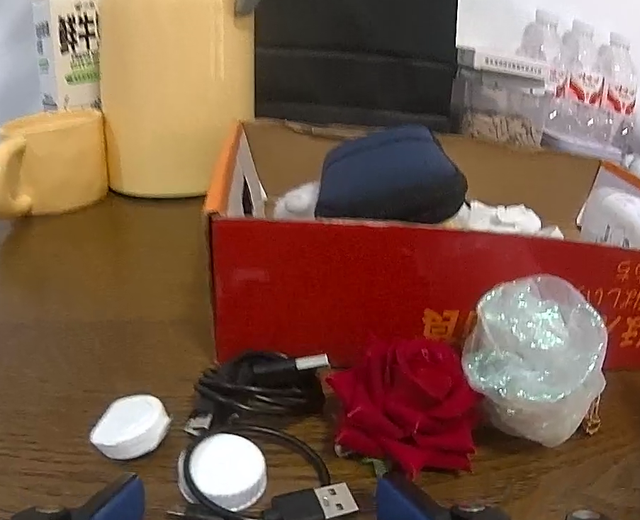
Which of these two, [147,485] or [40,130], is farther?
[40,130]

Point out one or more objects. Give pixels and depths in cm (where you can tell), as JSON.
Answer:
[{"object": "white round cap", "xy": [226, 475], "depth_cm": 15.9}, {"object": "yellow thermos", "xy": [180, 57], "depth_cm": 40.1}, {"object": "black USB plug", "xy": [322, 506], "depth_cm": 15.4}, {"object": "coiled black cable", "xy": [258, 390]}, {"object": "red cardboard box", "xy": [407, 276], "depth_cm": 21.1}, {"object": "dark blue pouch", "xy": [393, 177], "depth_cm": 23.2}]

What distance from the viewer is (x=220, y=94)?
0.43m

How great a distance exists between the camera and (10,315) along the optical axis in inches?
10.23

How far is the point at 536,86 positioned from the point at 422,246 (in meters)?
0.44

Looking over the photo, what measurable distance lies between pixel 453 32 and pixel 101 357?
50.4 centimetres

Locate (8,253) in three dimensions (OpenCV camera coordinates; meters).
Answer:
(-0.224, -0.012, 0.338)

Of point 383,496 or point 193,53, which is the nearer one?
point 383,496

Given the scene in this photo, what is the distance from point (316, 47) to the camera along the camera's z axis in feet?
1.81

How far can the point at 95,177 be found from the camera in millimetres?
429

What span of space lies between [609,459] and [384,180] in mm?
155

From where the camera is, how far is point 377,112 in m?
0.58

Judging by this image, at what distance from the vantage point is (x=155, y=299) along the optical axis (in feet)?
0.93

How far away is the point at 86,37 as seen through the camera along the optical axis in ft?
1.50

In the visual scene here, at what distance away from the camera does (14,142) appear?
1.203 ft

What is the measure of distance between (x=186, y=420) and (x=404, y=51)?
1.607 ft

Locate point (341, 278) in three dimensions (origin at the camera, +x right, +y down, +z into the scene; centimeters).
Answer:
(0.8, 0.7, 20.9)

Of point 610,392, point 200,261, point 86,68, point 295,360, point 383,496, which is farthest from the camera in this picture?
point 86,68
